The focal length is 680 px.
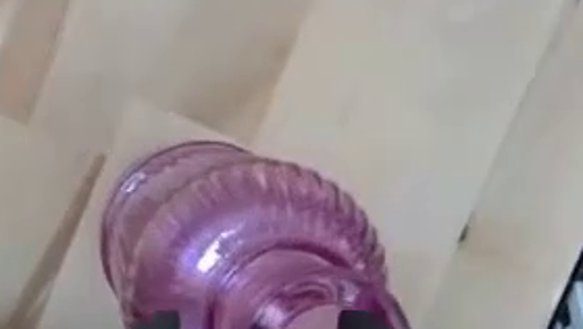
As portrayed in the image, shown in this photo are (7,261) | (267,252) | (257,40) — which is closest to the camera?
(267,252)

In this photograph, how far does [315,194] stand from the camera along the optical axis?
0.144m

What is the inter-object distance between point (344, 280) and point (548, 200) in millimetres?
170

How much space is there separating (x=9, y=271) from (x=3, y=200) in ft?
0.078

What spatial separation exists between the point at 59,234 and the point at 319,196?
11.2cm

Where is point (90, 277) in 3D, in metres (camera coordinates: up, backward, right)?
(-0.038, -0.221, -0.068)

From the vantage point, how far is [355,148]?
24.6 centimetres

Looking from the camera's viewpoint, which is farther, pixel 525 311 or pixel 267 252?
pixel 525 311

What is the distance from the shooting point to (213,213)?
0.139 metres

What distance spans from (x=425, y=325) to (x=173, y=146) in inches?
4.64

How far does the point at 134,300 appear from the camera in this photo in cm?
14.1

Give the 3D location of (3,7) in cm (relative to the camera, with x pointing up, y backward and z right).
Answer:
(5.0, -20.7, -9.1)

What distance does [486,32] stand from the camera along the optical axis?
10.15 inches

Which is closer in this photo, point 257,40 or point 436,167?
point 257,40

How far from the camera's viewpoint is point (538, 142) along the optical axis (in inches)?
10.54

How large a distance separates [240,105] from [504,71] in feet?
0.328

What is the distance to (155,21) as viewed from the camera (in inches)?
8.73

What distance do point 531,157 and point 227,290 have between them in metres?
0.177

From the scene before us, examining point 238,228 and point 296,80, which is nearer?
point 238,228

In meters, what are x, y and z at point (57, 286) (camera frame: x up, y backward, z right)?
(-0.041, -0.217, -0.079)

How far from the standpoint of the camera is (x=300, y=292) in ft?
0.397

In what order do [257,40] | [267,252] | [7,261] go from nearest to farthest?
[267,252] < [7,261] < [257,40]

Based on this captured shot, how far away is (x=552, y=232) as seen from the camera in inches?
10.74
